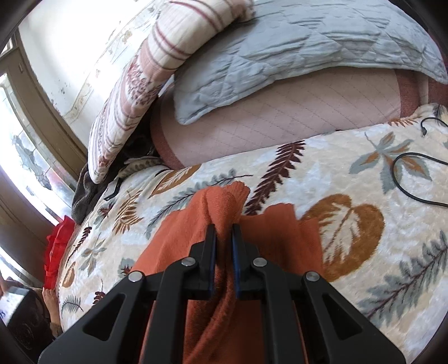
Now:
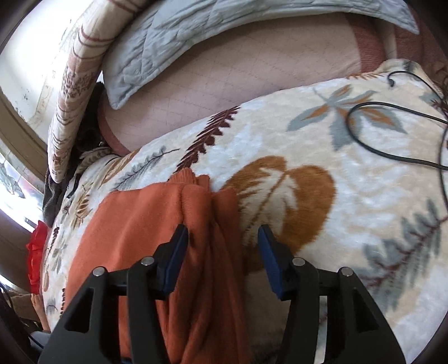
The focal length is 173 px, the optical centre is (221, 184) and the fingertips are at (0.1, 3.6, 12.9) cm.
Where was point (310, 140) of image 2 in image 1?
[367, 183]
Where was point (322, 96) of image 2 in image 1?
[373, 142]
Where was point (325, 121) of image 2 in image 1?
[377, 167]
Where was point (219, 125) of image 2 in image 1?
[289, 158]
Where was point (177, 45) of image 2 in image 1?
[262, 78]
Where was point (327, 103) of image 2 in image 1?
[377, 150]
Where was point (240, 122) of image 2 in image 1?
[309, 159]
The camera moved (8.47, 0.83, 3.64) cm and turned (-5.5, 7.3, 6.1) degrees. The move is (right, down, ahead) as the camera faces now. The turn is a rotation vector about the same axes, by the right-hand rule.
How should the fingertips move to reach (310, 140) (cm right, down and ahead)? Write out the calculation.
Same point in image 1: (367, 183)
Lens distortion: too large to triangulate
Depth ≈ 17.2 cm
Right of the camera ≈ 10.1 cm
Down from the camera ≈ -5.0 cm
From the fingertips = (right, down, depth) - fingertips = (10.1, -5.0, 17.2) - (0.1, 3.6, 12.9) = (10.0, -8.6, 4.3) cm
Between the fingers? no
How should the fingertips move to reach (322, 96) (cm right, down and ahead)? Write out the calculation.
Same point in image 1: (373, 142)
Lens distortion: large, but it mostly cancels out here
With the camera's turn undone = (373, 142) rotated by (5.5, -7.3, -6.1) degrees = (336, 115)
Disparity in y = 115 - 96 = 19 px
Pixels from centre = 115 - 184 = -69 px
Depth = (focal length * move down - pixels from centre * move ahead) / disparity = (173 * 0.83 - (-69) * 3.64) / 19 = (143.59 - (-251.16)) / 19 = 394.75 / 19 = 20.8 cm
Right of the camera ≈ 15.6 cm
Down from the camera ≈ -13.7 cm
From the fingertips = (right, down, depth) - fingertips = (15.6, -13.7, 20.8) - (0.1, 3.6, 12.9) = (15.5, -17.3, 7.9) cm
Between the fingers? no
